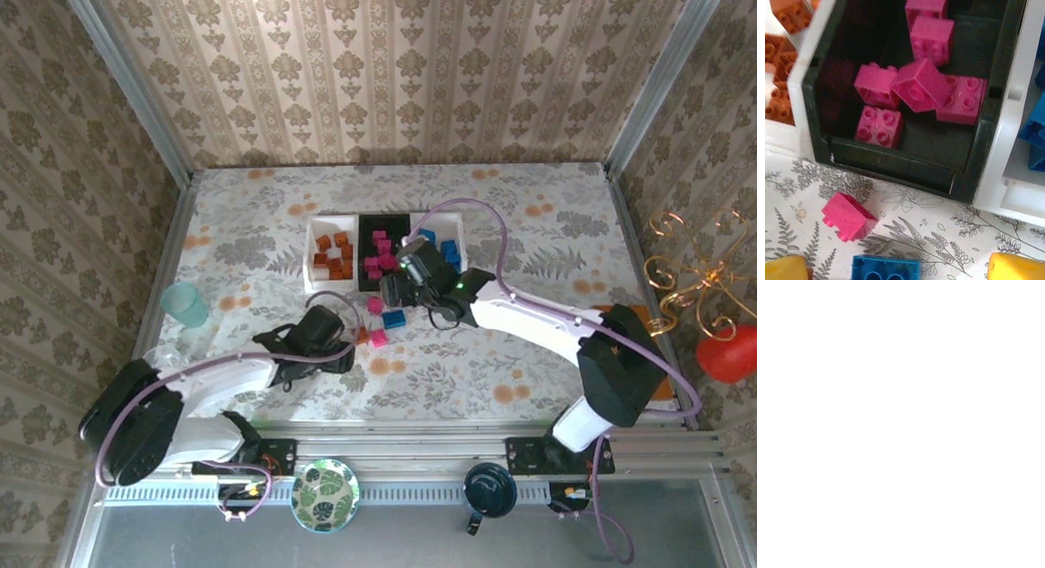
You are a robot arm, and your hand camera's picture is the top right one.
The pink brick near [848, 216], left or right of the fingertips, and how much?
0.033 m left.
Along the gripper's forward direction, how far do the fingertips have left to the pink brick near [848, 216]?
~0.090 m.
